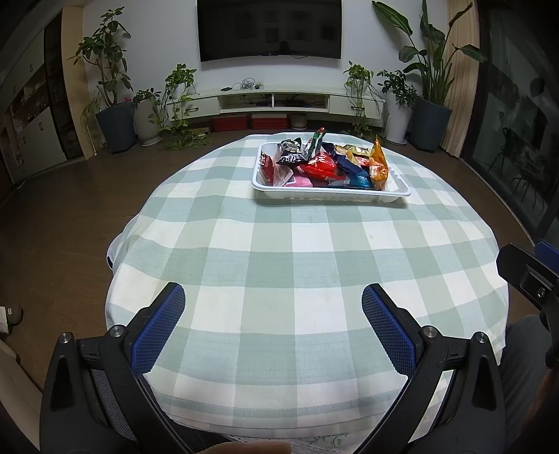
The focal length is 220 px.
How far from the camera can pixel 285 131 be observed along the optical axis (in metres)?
1.89

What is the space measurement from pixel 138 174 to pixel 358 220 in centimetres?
171.8

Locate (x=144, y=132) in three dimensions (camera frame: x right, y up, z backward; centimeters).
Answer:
(-128.9, 92.4, -175.2)

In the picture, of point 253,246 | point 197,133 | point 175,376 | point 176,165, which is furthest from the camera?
point 197,133

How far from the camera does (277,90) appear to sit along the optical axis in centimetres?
163.3

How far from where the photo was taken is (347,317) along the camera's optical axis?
7.96 inches

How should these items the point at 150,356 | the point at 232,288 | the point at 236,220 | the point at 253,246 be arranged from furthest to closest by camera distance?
the point at 236,220 > the point at 253,246 > the point at 232,288 > the point at 150,356

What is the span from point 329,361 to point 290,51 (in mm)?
2231

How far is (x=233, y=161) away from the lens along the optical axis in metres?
0.46

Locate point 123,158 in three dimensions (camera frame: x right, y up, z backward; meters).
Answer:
(-1.522, 0.673, -1.759)

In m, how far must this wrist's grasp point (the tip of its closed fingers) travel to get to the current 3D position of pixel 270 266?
0.13

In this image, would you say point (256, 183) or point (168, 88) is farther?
point (168, 88)

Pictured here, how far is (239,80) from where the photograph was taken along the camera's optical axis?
177.0 centimetres

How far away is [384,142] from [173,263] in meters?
2.10

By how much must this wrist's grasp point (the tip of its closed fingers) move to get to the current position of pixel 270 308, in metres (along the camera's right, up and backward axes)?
(-0.002, -0.054, -0.085)

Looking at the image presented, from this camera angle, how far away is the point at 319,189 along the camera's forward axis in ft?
1.05

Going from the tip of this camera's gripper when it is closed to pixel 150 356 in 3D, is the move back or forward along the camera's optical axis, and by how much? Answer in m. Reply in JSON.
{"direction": "back", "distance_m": 0.066}

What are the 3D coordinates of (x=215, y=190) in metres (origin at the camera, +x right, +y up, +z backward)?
(-0.102, 0.060, -0.375)

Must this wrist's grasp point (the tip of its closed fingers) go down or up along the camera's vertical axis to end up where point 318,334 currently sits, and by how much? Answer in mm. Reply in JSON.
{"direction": "down", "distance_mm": 75}

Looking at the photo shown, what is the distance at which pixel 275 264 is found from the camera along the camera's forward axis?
0.26 metres

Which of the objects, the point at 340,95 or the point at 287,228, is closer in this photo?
the point at 287,228

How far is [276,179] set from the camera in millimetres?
365

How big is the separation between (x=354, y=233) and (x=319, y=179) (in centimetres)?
11.3

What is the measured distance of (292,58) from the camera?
1.61 meters

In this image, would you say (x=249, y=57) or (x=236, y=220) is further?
(x=249, y=57)

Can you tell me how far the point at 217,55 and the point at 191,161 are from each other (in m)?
1.13

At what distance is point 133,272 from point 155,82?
2273 millimetres
